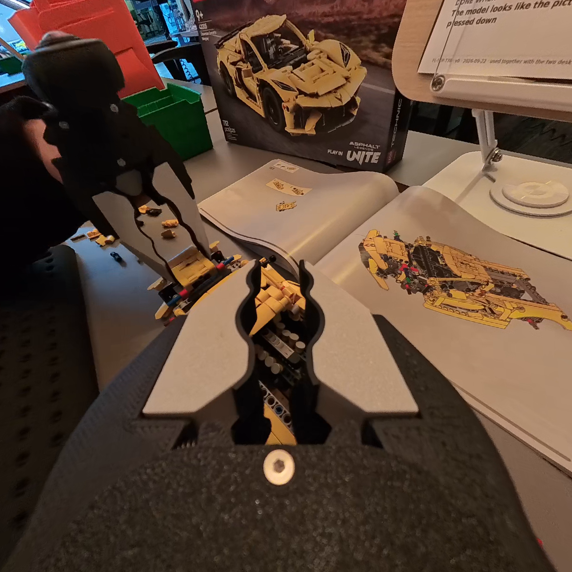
distance camera the spot at pixel [120, 177]
Measure in cm. Round it. 24 centimeters.
Which is closer to the camera if you compare the spot at pixel [492, 5] and the spot at pixel [514, 138]? The spot at pixel [492, 5].
Need the closer of the spot at pixel [199, 275] and the spot at pixel [131, 286] to the camera. The spot at pixel [199, 275].
